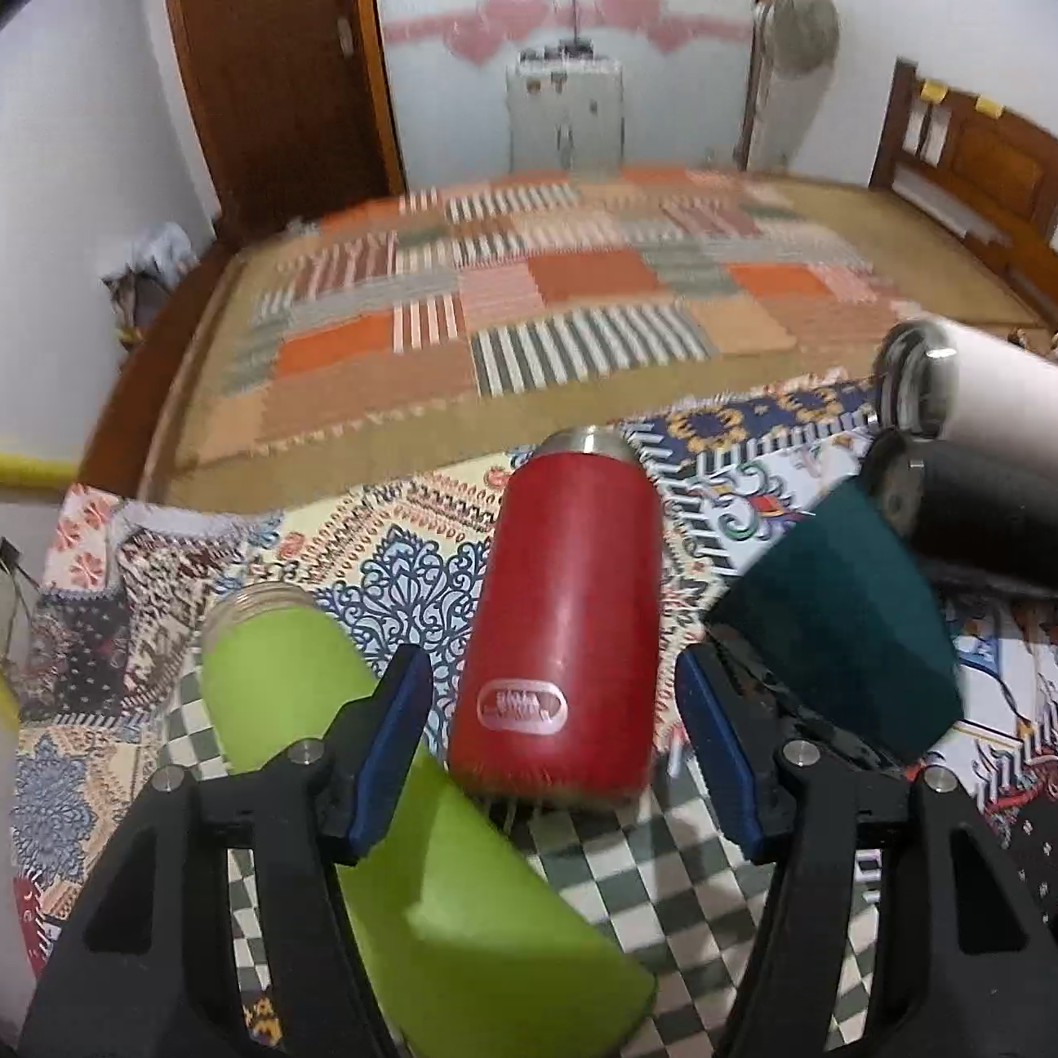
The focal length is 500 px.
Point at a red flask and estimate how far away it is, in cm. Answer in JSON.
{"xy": [561, 664], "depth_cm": 12.5}
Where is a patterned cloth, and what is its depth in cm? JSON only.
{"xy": [429, 300], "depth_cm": 66.4}
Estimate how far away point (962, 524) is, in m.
0.143
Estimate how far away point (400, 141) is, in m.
1.399
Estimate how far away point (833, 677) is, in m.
0.126
